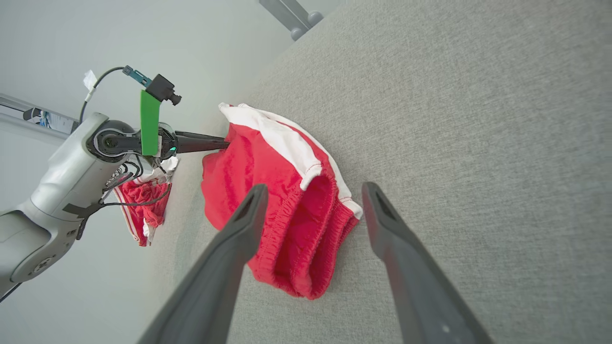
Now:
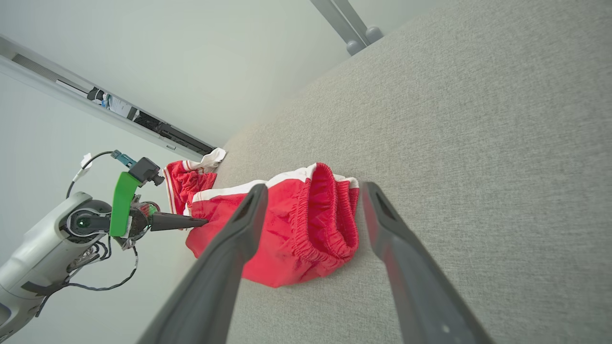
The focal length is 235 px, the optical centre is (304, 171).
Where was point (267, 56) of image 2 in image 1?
[210, 51]
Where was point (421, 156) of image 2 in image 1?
[349, 148]
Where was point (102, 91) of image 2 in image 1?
[38, 109]
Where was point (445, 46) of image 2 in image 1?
[367, 31]
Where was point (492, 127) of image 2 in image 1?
[408, 113]
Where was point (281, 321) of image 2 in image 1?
[241, 328]
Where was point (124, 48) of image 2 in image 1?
[52, 59]
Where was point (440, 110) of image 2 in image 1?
[363, 99]
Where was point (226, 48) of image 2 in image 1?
[165, 47]
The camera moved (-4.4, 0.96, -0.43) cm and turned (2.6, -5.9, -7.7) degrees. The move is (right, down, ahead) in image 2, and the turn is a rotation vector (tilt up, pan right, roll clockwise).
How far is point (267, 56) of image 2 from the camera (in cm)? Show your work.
In image 1: (210, 51)
Lens distortion: small
Corrected for the turn = (210, 51) rotated by (-2.6, 5.9, 7.7) degrees = (254, 58)
Shift in x = 254 − 267 = -13 px
Pixels from centre = 254 − 304 = -50 px
Depth = (focal length × move right − pixels from centre × move ahead) / shift = (235 × (-4.4) − (-50) × (-0.43)) / (-13) = (-1034 − 21.5) / (-13) = -1055.5 / (-13) = 81.2 cm
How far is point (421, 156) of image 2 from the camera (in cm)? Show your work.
In image 1: (349, 148)
Lens distortion: small
Corrected for the turn = (349, 148) rotated by (-2.6, 5.9, 7.7) degrees = (376, 166)
Shift in x = 376 − 421 = -45 px
Pixels from centre = 376 − 304 = 72 px
Depth = (focal length × move right − pixels from centre × move ahead) / shift = (235 × (-4.4) − 72 × (-0.43)) / (-45) = (-1034 − (-30.96)) / (-45) = -1003.04 / (-45) = 22.3 cm
